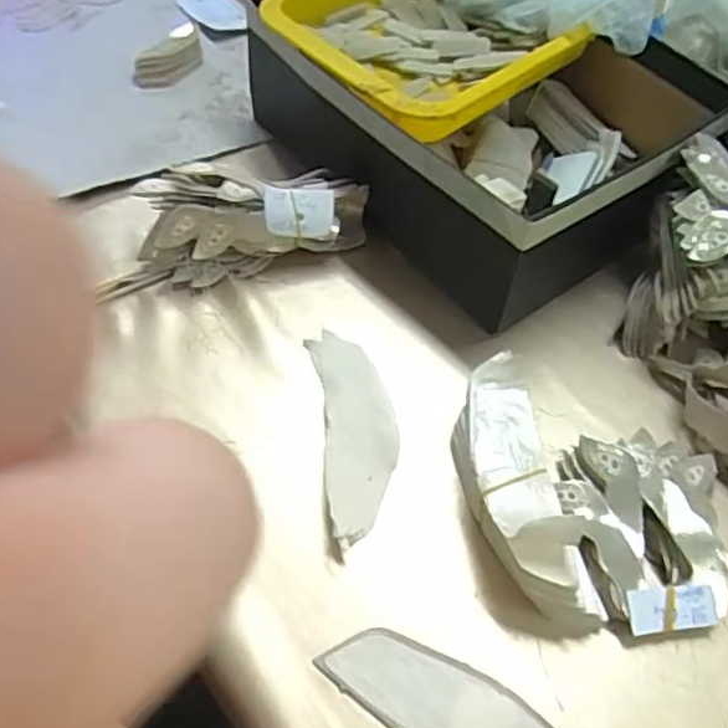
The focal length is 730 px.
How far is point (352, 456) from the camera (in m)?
0.47
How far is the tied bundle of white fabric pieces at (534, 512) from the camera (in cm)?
43.7
